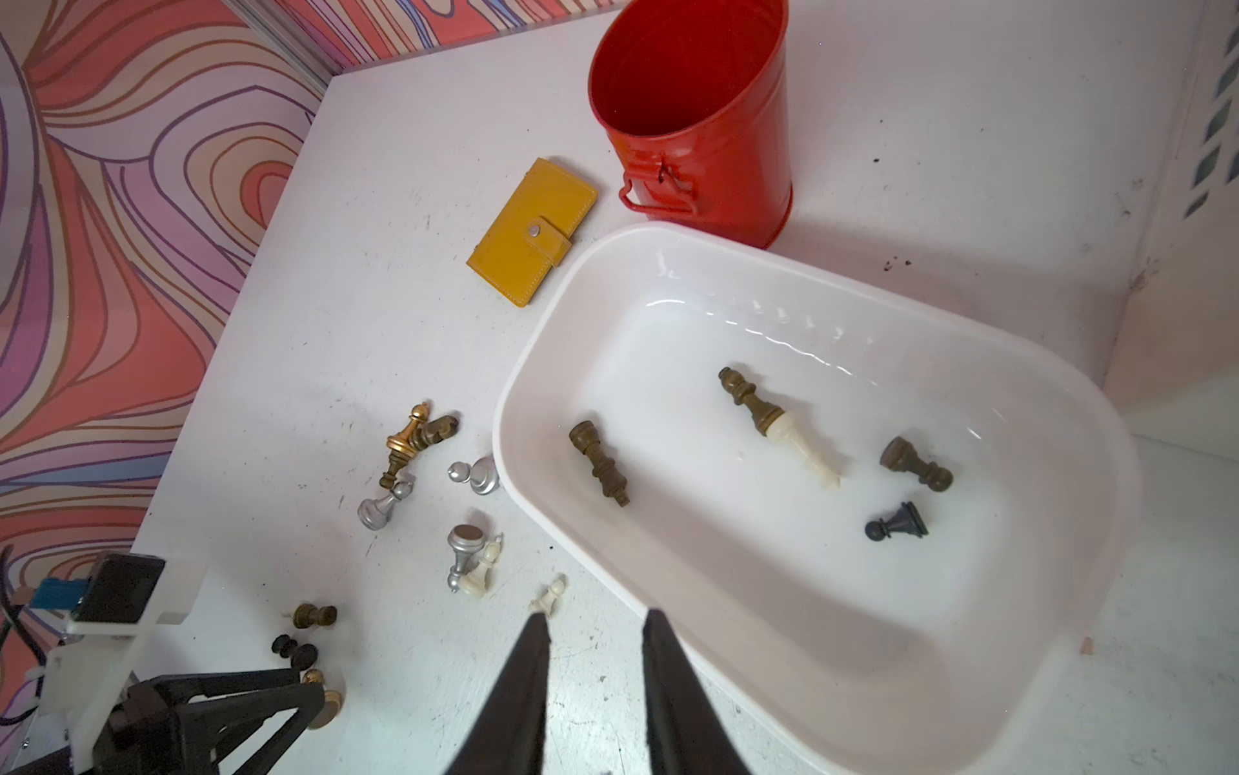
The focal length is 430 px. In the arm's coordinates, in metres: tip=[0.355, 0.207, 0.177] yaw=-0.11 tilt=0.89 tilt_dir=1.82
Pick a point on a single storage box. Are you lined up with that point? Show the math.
Single storage box: pixel (771, 603)
Where the gripper would land if lowered straight down: (721, 586)
Error right in the picture ≈ 0.026 m
Error up in the picture ≈ -0.007 m
Picture right, in the arm's axes = (cos(yaw), sin(yaw)) = (cos(-0.11), sin(-0.11)) = (0.994, -0.110)
Picture up, in the arm's axes = (-sin(yaw), cos(yaw)) = (0.110, 0.994)
Move = error right · picture right + error up · picture up = 0.026 · (0.994, -0.110) + (-0.007) · (0.110, 0.994) = (0.025, -0.010) m
Target = tip + move = (0.355, 0.207) + (0.025, -0.010) = (0.380, 0.197) m
Distance to move = √(0.025² + (-0.010)²) = 0.027 m
Lined up (within 0.02 m)? 0.027 ≥ 0.02, so no
